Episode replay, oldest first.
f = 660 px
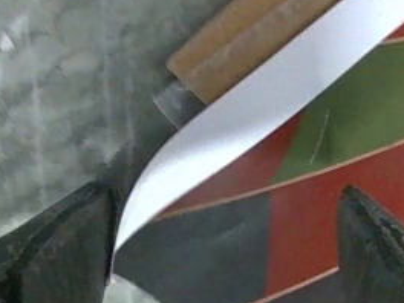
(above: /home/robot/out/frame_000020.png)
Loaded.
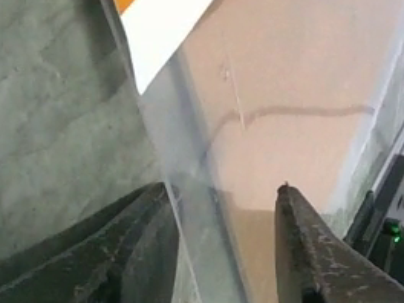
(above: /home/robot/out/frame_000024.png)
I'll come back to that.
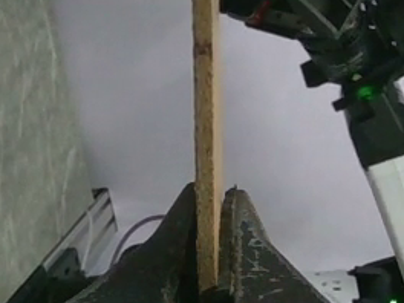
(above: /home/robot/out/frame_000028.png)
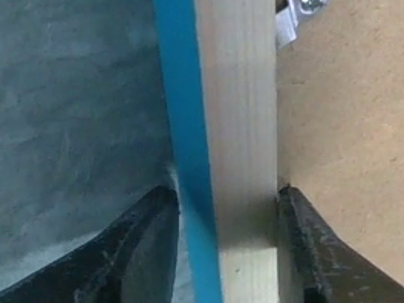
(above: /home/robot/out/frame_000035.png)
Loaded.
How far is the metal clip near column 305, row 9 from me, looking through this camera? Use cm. Approximately 12.5 cm
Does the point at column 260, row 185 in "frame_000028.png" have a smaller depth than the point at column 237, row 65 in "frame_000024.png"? No
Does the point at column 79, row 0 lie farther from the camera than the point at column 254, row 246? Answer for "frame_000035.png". No
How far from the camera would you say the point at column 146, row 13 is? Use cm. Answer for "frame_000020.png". Approximately 13.3 cm
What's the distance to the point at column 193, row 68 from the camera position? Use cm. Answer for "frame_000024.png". Approximately 15.5 cm
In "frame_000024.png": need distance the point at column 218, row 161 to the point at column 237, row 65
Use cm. Approximately 2.6 cm
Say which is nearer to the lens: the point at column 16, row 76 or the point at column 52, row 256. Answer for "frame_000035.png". The point at column 16, row 76
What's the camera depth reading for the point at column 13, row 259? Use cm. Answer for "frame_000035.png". Approximately 14.4 cm
